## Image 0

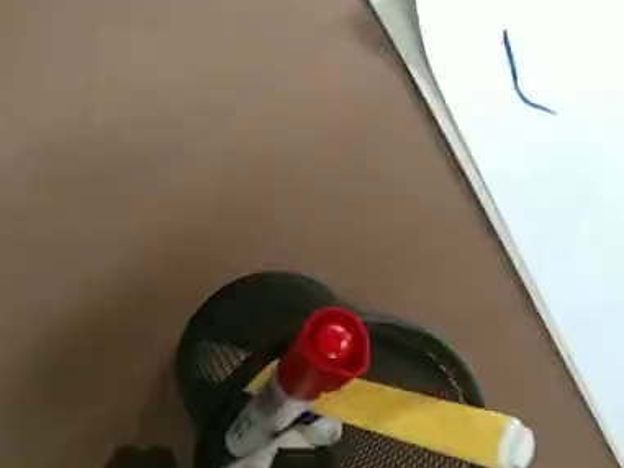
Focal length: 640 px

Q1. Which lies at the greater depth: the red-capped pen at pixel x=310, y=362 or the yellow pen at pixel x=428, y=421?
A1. It would be the yellow pen.

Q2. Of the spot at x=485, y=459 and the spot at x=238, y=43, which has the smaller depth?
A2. Going with the spot at x=485, y=459.

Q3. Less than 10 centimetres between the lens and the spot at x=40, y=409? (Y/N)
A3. N

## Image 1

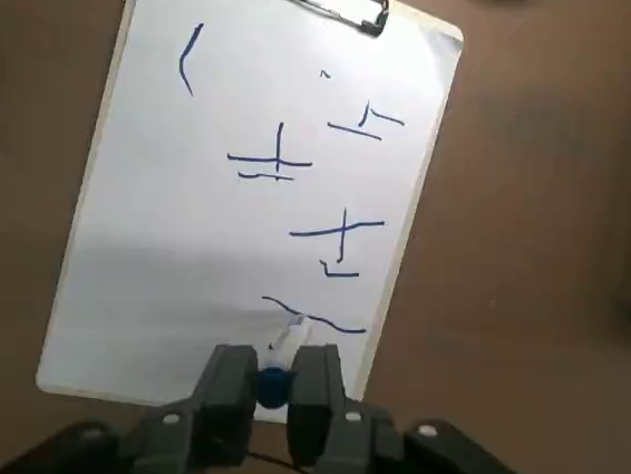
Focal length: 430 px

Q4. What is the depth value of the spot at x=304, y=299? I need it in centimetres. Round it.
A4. Depth: 31 centimetres.

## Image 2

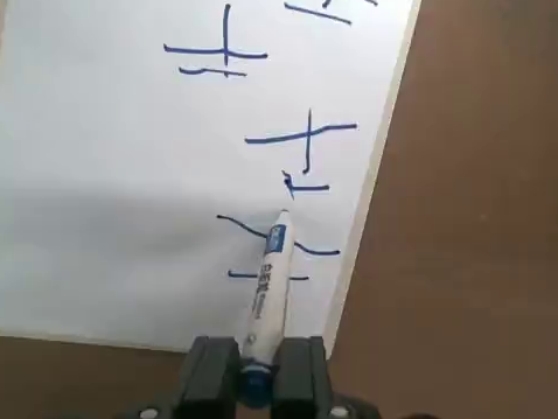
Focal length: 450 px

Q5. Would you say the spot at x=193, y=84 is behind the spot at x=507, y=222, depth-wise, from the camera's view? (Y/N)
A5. N

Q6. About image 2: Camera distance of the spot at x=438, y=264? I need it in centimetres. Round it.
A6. Roughly 31 centimetres.

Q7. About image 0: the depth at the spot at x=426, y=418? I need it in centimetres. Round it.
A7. I'd estimate 18 centimetres.

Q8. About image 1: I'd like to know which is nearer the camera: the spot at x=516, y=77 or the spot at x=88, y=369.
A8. The closer one is the spot at x=88, y=369.

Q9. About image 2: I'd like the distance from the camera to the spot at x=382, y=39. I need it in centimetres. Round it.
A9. Its depth is about 27 centimetres.

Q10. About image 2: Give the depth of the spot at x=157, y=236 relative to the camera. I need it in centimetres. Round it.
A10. Roughly 26 centimetres from the viewpoint.

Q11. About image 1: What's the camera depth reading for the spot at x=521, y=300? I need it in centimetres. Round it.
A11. 35 centimetres or so.

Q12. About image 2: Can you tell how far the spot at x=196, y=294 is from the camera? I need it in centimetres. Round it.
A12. About 27 centimetres.

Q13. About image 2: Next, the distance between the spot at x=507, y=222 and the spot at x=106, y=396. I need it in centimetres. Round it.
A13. Estimated: 29 centimetres.

